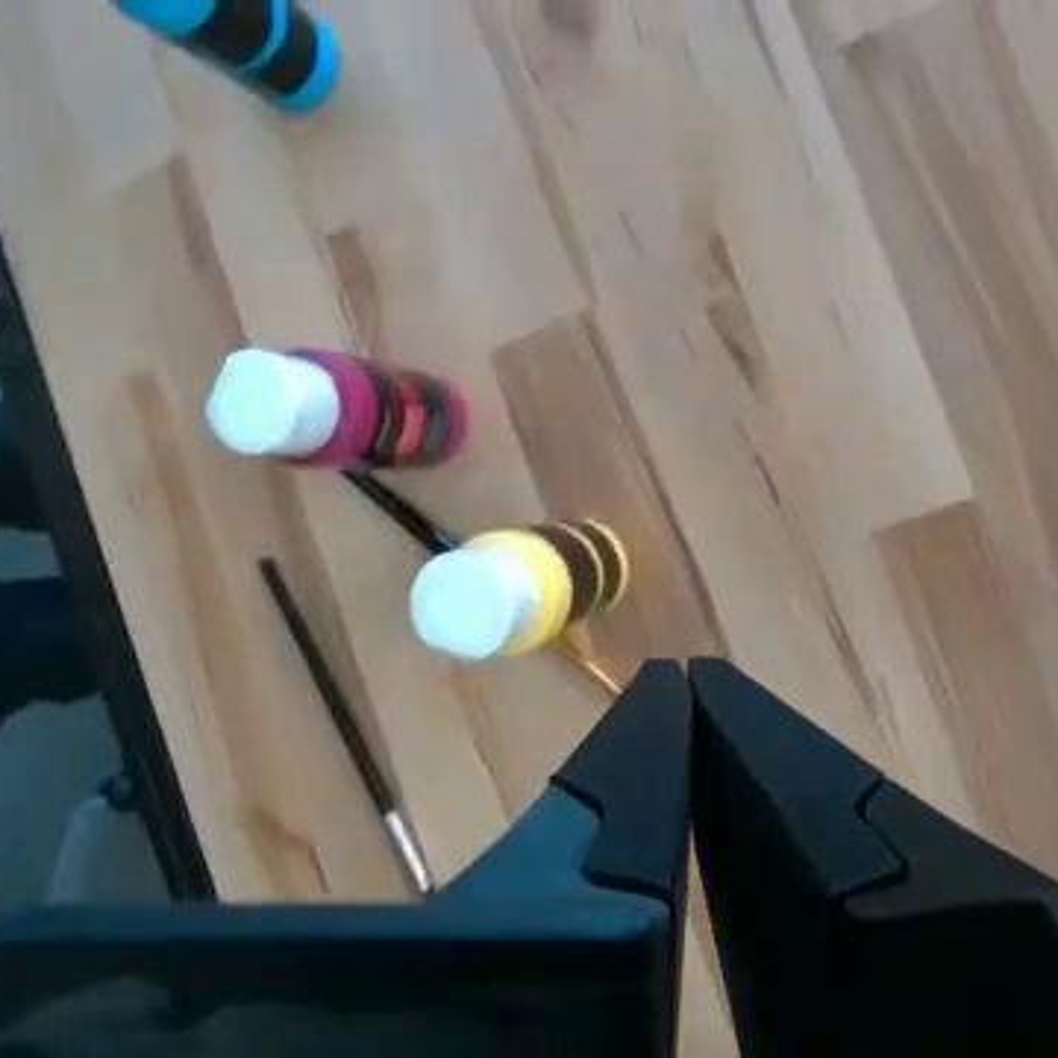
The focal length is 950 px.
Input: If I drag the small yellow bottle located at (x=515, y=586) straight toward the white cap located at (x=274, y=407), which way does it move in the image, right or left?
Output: left
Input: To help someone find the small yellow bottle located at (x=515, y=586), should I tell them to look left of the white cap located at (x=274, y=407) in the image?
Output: no
